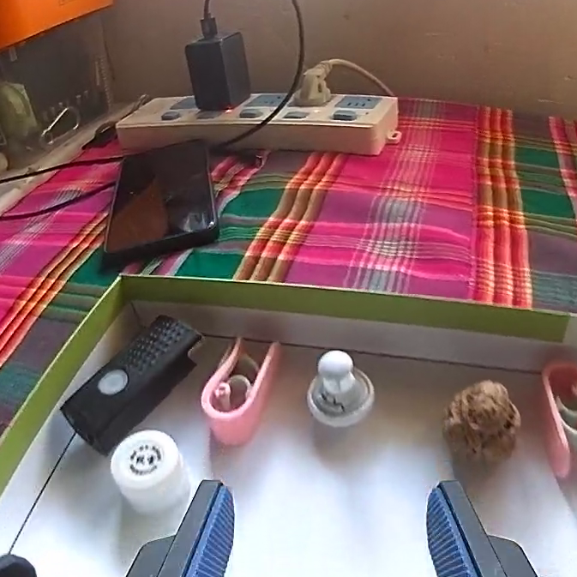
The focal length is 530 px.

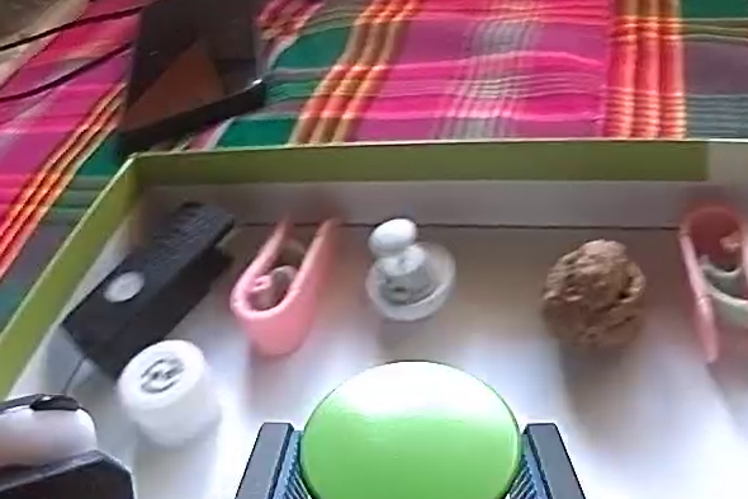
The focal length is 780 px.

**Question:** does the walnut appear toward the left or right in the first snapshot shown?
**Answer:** right

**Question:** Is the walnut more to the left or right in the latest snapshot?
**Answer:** right

